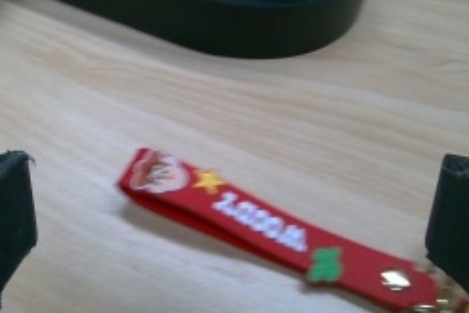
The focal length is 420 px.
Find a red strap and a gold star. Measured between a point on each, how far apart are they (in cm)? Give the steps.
Red strap: pixel (182, 191), depth ≈ 13.8 cm
Gold star: pixel (210, 180), depth ≈ 14.2 cm
Difference across the image ≈ 1.0 cm
Depth difference = 14.2 - 13.8 = 0.4 cm
Distance = √(difference across the image² + depth difference²) = √(1.0² + 0.4²) = 1.1 cm
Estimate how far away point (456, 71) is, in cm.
21.0
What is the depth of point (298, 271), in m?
0.138
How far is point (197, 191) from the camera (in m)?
0.139
